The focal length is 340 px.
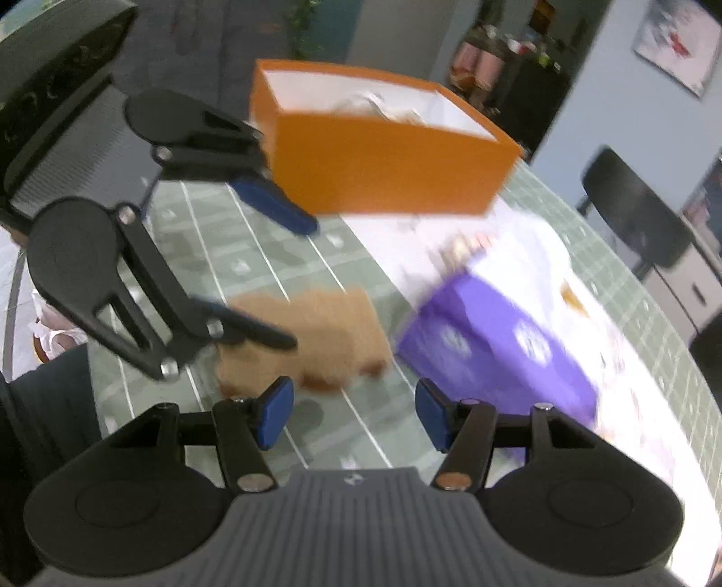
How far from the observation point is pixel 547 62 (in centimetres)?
203.0

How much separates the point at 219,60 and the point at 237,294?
5.427 ft

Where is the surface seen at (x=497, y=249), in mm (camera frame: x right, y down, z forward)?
(104, -43, 235)

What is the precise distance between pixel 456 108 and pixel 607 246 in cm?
36.9

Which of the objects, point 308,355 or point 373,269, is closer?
point 308,355

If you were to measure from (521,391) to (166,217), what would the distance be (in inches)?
13.41

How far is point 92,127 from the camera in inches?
4.17

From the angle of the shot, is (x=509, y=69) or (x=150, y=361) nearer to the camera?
(x=150, y=361)

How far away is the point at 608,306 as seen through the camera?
0.39 m

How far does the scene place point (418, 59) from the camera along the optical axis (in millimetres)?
2003

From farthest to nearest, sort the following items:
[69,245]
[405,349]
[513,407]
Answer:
1. [405,349]
2. [513,407]
3. [69,245]

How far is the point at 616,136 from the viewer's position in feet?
3.99

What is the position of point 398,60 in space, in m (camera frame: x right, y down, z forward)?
(0.296, -1.765, 1.945)

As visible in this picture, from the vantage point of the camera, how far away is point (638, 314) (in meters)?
0.40

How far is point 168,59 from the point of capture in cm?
109.0

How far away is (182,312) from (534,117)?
351.5 centimetres

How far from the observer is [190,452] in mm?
181

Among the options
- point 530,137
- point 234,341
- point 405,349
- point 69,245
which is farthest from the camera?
point 530,137

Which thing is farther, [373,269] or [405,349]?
[373,269]

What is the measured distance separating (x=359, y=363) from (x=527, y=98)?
10.544 feet

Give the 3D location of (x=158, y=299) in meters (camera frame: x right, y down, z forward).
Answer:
(-0.083, -0.003, 0.124)

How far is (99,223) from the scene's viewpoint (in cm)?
10.7

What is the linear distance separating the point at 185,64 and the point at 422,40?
1.66 meters
